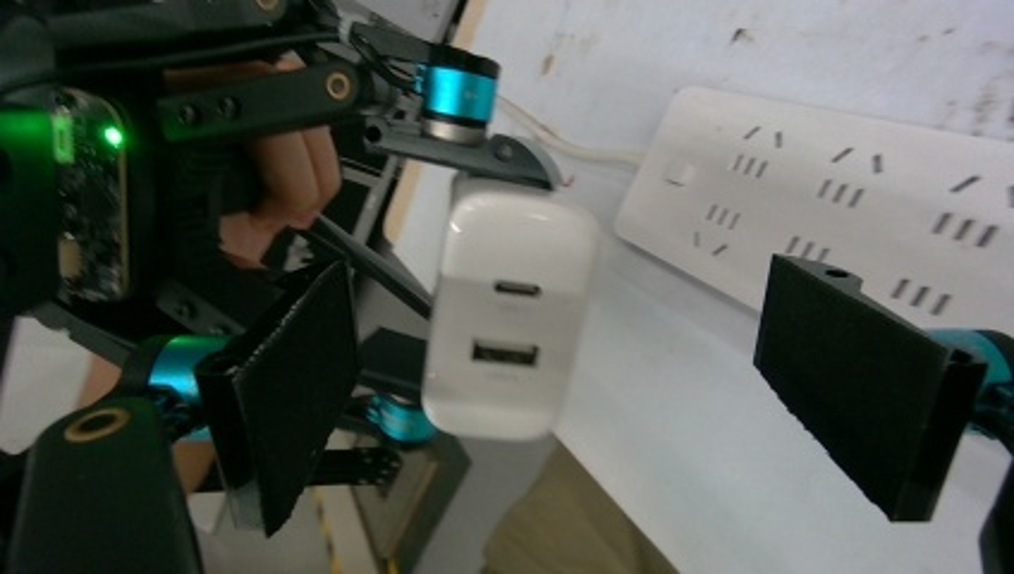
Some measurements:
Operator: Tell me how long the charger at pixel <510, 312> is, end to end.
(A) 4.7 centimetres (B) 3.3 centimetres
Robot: (A)
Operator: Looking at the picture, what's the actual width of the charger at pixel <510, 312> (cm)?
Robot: 2.6 centimetres
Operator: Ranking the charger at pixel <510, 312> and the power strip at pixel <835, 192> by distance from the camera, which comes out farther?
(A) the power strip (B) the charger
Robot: (A)
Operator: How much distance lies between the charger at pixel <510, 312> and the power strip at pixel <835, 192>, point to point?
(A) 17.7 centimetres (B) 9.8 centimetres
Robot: (A)
